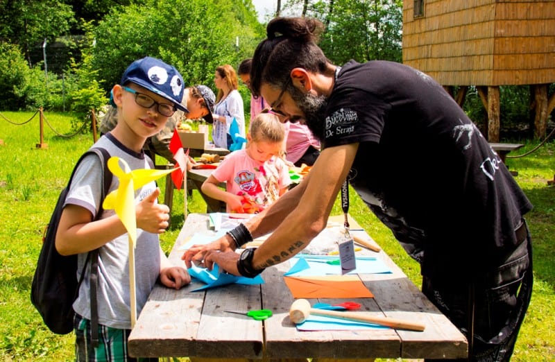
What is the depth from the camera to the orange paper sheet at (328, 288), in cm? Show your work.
Edge pixels: (287, 287), (366, 288)
True size parallel to the image plane ≈ 30.2 cm
Apparent size = √((366 − 287)² + (288 − 287)²) = 79 px
Focal length ≈ 560 px
Distance = focal length × true size ÷ apparent size = 560 × 30.2 ÷ 79 = 214.1 cm
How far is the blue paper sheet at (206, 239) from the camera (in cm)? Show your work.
Edge pixels: (181, 246), (225, 234)
True size parallel to the image plane ≈ 22.5 cm
Apparent size = √((225 − 181)² + (246 − 234)²) = 46 px
Distance = focal length × true size ÷ apparent size = 560 × 22.5 ÷ 46 = 273.9 cm
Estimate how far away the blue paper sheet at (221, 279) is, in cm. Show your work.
Edge pixels: (192, 290), (263, 283)
True size parallel to the image plane ≈ 27.6 cm
Apparent size = √((263 − 192)² + (290 − 283)²) = 71 px
Distance = focal length × true size ÷ apparent size = 560 × 27.6 ÷ 71 = 217.7 cm
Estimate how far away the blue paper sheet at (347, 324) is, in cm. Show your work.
Edge pixels: (296, 327), (389, 327)
True size parallel to the image plane ≈ 29.1 cm
Apparent size = 389 − 296 = 93 px
Distance = focal length × true size ÷ apparent size = 560 × 29.1 ÷ 93 = 175.2 cm
